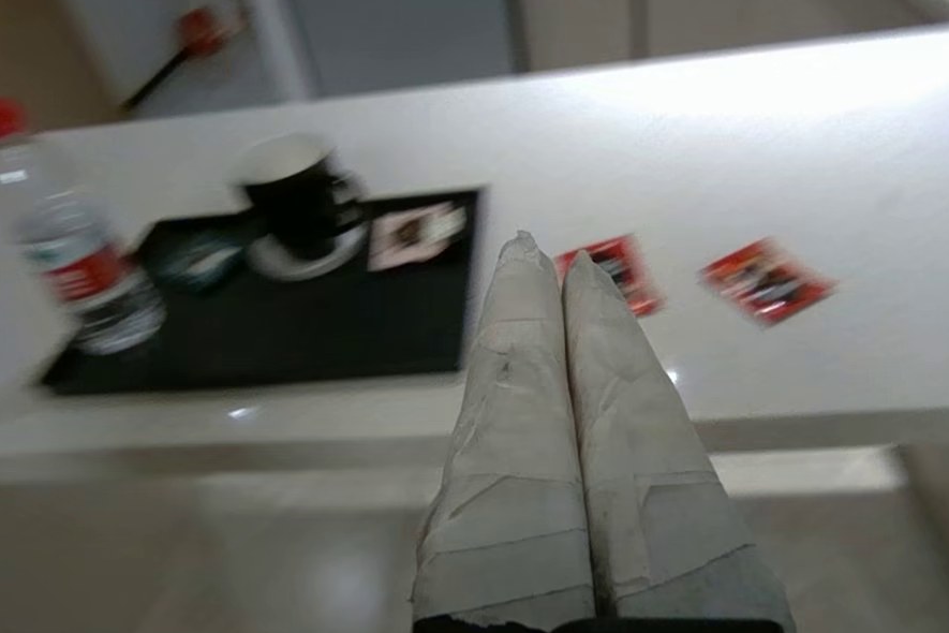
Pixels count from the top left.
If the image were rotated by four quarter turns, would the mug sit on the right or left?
left
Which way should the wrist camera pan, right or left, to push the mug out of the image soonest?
right
